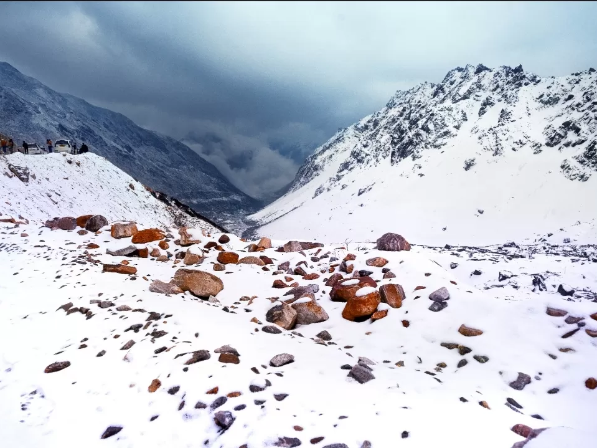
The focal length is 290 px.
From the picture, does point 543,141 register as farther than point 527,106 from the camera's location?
No

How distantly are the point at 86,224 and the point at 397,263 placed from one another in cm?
1304

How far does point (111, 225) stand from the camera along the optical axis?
42.1 feet

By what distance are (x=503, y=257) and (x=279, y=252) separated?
14274 mm

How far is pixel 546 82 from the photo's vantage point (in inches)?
2767

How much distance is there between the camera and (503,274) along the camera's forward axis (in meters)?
12.5

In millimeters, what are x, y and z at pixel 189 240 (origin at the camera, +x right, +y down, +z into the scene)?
(-4368, 655, 11828)

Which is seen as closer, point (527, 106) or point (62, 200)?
point (62, 200)

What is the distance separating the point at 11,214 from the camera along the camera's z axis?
1912 cm

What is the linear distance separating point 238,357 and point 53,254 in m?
8.80

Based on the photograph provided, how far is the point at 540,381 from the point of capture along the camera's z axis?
453 cm

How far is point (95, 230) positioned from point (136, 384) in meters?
11.0

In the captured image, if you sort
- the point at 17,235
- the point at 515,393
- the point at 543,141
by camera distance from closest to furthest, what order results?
the point at 515,393 → the point at 17,235 → the point at 543,141

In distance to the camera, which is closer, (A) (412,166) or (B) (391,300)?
(B) (391,300)

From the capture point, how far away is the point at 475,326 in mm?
5722

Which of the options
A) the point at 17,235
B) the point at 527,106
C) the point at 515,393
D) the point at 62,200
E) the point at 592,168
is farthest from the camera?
the point at 527,106

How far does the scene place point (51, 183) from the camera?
83.8ft

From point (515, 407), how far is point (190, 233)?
11321mm

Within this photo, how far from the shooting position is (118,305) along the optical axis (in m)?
6.36

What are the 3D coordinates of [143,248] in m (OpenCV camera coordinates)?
(-5.62, 0.91, 10.71)

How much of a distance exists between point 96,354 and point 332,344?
4.10 meters

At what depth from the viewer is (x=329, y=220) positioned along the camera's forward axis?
49.2 meters

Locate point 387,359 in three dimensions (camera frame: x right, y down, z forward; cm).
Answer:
(163, 248, 530)
